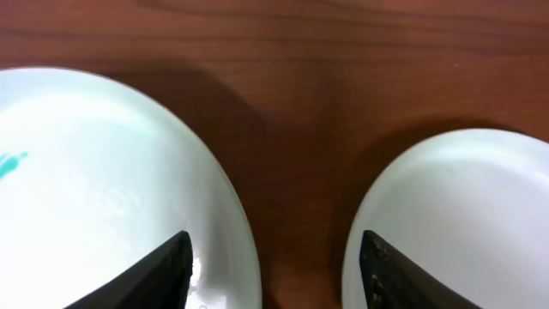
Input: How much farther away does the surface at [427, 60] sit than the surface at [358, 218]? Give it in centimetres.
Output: About 4.5 centimetres
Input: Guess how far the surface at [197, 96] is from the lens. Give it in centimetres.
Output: About 17.7 centimetres
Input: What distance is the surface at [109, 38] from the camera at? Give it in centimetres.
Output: About 18.3 centimetres
